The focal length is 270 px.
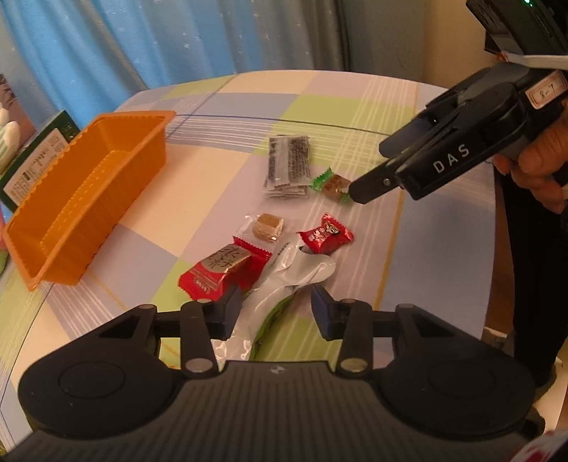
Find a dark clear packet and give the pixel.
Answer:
(288, 165)

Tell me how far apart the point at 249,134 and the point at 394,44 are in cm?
103.9

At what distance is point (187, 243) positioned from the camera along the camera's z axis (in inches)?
9.47

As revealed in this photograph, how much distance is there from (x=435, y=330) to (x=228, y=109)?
0.407m

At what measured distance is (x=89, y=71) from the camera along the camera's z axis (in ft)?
1.804

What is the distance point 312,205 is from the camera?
0.234 meters

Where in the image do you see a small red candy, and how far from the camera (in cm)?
[325,236], 18.9 cm

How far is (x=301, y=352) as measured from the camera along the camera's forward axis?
0.524 ft

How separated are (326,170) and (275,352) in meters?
0.161

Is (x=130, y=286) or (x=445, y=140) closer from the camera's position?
(x=445, y=140)

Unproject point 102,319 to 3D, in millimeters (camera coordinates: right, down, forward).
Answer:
(-170, 93, 206)

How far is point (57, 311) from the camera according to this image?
222 mm

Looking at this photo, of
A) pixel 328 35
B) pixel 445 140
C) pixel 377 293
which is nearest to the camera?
pixel 445 140

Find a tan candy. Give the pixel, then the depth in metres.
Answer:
(266,227), 0.215 metres

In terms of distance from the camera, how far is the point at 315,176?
0.253 m

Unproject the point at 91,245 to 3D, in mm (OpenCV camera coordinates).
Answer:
(-212, 24, 249)

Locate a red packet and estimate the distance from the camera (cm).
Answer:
[222, 272], 17.0 cm

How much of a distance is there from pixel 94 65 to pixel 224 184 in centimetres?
70.2

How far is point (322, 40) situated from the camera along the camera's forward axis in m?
1.048

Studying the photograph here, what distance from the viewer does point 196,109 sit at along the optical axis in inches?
16.45

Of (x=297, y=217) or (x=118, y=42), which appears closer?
(x=297, y=217)

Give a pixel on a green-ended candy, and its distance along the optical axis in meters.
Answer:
(332,185), 0.223 meters
